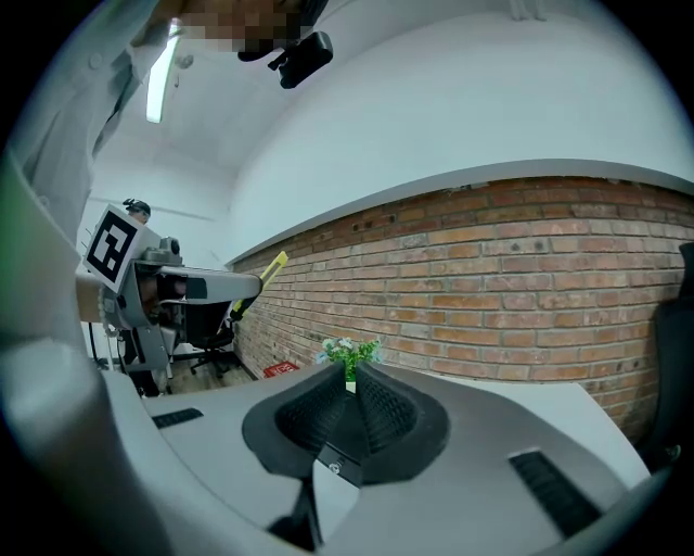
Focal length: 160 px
Give a pixel on the plant, and its distance along the optical axis in mm. Answer "absent" if you can't see it.
=> 347,353, 429 millimetres
